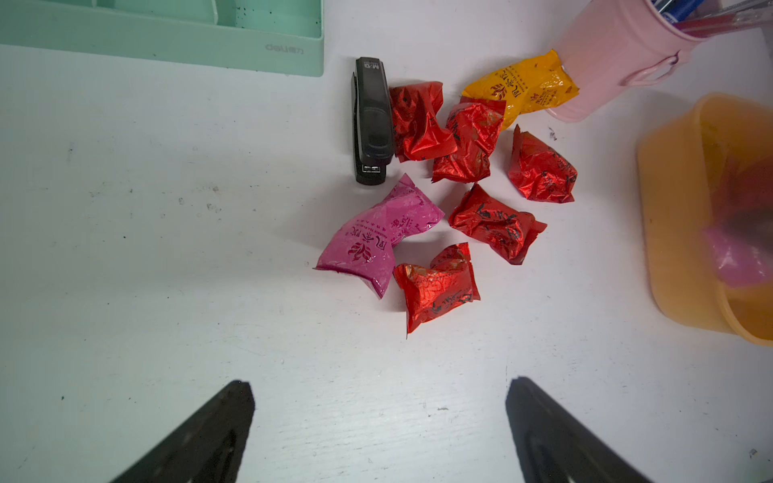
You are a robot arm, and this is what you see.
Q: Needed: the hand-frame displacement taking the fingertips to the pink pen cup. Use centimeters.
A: Shift 21.4 centimeters to the right, 11.7 centimeters up and 22.6 centimeters forward.
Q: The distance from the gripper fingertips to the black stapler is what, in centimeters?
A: Close to 19.2 centimeters.
